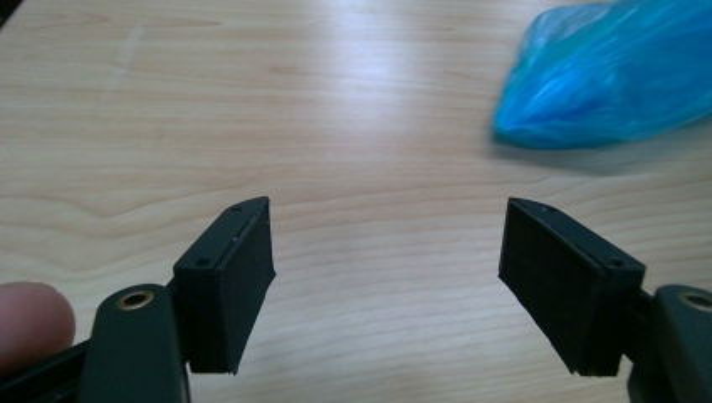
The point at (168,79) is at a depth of 21.1 centimeters.
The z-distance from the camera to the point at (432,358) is 13.9 centimeters.
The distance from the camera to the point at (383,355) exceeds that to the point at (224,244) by 6.2 centimeters.
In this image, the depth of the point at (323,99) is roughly 21.7 centimeters.
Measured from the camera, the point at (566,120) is 19.9 centimeters away.
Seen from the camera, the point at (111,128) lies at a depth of 18.5 centimeters.
